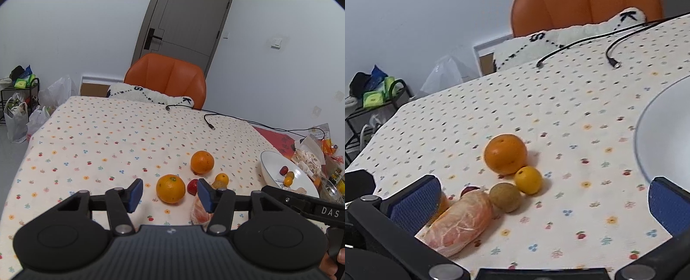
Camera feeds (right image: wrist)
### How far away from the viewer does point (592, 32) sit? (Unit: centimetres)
around 86 centimetres

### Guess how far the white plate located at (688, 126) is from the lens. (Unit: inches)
around 10 inches

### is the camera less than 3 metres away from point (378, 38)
yes

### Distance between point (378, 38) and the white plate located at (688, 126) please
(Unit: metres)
around 2.00 metres

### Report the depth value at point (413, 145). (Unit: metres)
around 0.48 metres

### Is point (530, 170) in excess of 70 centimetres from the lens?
no

